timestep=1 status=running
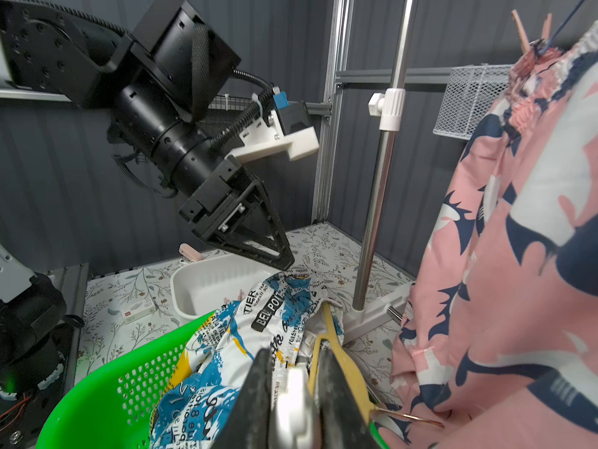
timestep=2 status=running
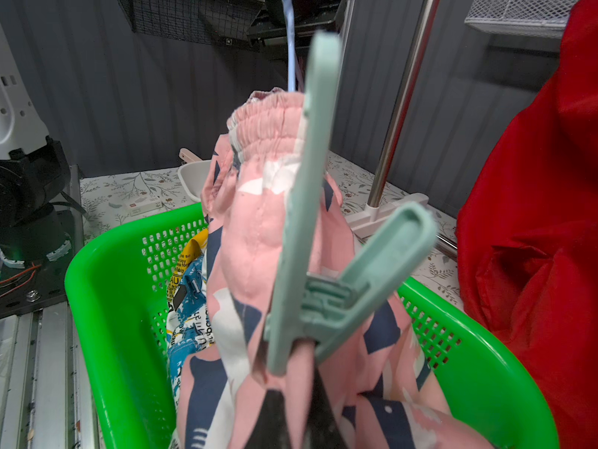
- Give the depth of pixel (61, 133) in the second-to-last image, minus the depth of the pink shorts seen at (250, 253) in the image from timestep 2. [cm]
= 42.8
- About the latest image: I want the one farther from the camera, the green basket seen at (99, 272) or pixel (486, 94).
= pixel (486, 94)
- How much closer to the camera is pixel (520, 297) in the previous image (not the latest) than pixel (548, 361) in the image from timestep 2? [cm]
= 8.3
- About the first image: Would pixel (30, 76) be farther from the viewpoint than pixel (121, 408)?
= no
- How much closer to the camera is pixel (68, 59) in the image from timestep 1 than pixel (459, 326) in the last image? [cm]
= 5.1
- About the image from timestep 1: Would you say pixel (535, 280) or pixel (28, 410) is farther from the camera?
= pixel (28, 410)
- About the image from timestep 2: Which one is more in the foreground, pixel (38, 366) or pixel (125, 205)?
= pixel (38, 366)
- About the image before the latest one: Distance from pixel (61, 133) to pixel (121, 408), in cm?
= 52.3
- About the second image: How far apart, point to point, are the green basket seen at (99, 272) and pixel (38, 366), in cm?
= 10.9
